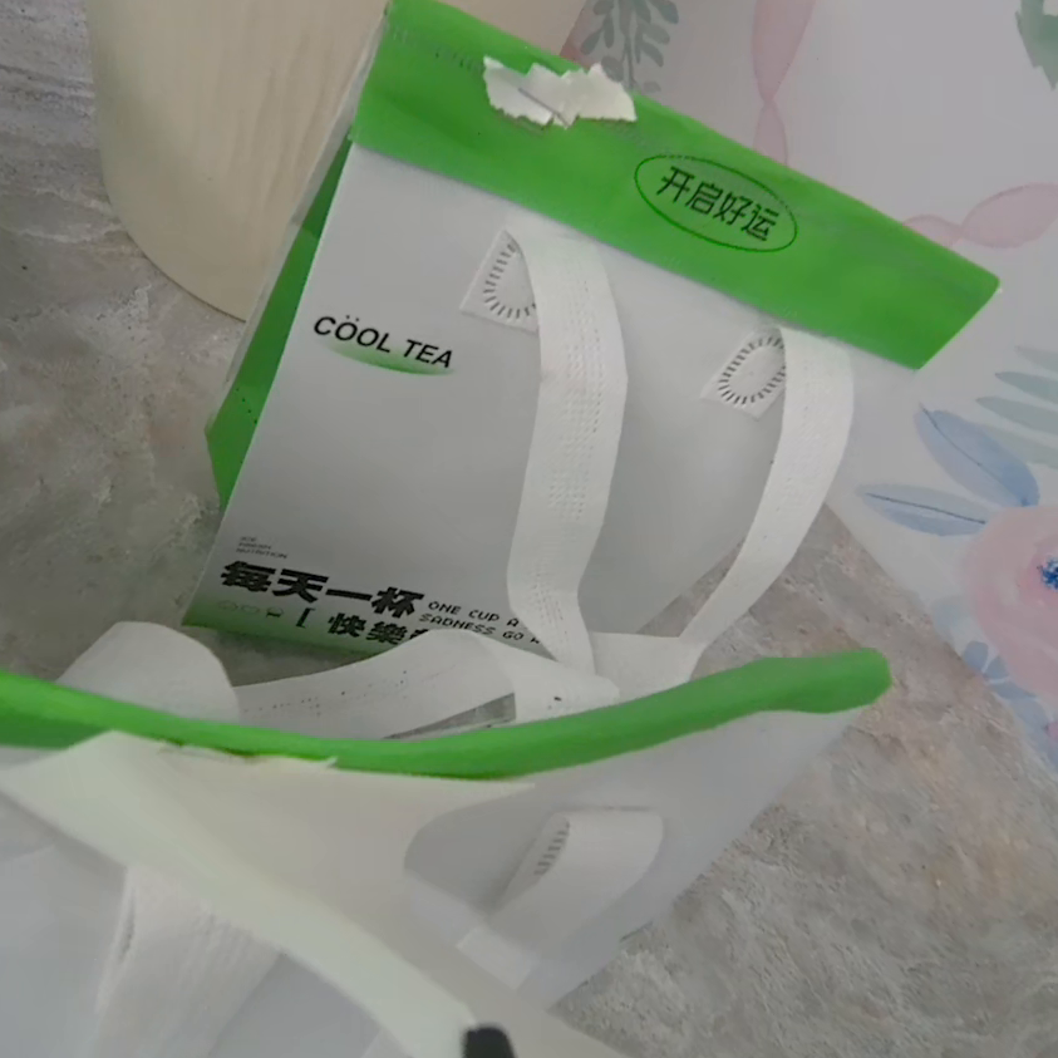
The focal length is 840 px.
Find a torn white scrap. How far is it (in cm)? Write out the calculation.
Pixel: (545, 98)
Edges: (486, 89), (632, 99)
Size in the image = sqrt((632 - 486)^2 + (99 - 89)^2) = 146 px
Real size ≈ 3.5 cm
Depth = focal length * real size / size in the image = 840 * 3.5 / 146 = 20.1 cm
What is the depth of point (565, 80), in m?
0.197
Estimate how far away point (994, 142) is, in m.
0.475
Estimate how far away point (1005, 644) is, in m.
0.602
